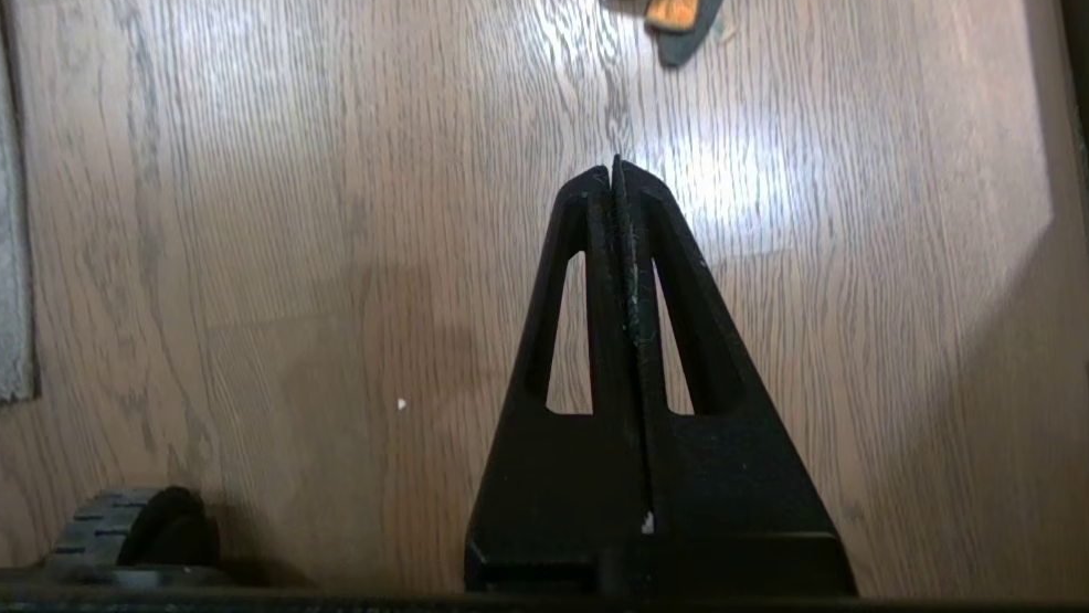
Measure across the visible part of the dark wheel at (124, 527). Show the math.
Real size ≈ 10.9 cm
Edges: (64, 528), (213, 526)
Apparent size = √((213 − 64)² + (528 − 526)²) = 149 px
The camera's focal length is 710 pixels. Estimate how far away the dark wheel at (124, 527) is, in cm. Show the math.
Distance = focal length × real size / apparent size = 710 × 10.9 / 149 = 51.9 cm
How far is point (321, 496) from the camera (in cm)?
58.8
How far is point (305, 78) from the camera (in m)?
0.597
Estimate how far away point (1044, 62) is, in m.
0.590
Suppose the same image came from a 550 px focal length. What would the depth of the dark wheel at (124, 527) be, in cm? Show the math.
Distance = focal length × real size / apparent size = 550 × 10.9 / 149 = 40.2 cm
